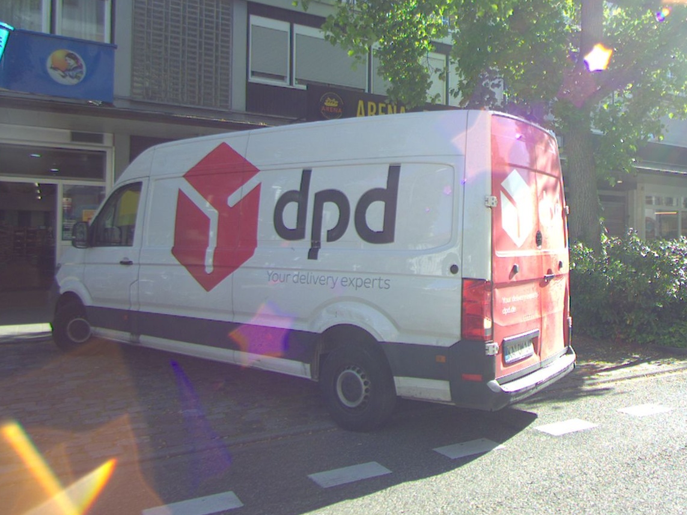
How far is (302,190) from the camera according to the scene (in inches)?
207

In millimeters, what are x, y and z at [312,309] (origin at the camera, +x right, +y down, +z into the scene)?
(-251, 420, 5168)

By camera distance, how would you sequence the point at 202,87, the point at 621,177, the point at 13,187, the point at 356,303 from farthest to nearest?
the point at 13,187 → the point at 621,177 → the point at 202,87 → the point at 356,303

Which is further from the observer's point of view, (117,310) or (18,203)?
(18,203)

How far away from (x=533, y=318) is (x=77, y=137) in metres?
12.9

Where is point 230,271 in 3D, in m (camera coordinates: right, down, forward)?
(-1.06, 0.12, 5.77)

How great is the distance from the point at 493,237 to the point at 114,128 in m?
10.9

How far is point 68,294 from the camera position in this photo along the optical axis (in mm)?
8160

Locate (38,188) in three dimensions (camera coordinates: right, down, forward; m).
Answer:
(-14.64, -3.25, 30.22)

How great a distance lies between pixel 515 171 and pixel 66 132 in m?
11.0

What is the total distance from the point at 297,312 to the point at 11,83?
801 cm

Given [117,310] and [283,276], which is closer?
[283,276]

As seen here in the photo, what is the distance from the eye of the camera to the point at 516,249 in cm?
458

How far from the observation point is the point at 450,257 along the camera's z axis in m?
4.31

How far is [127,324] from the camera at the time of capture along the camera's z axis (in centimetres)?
689

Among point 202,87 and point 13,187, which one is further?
point 13,187

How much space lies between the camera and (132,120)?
12.1m

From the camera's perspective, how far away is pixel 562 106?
10120 mm

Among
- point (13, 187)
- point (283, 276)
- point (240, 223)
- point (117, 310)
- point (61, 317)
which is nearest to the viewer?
point (283, 276)

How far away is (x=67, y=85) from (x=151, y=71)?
116 inches

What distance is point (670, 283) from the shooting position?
8227 millimetres

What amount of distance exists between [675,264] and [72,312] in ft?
27.8

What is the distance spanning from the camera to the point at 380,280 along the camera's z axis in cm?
464
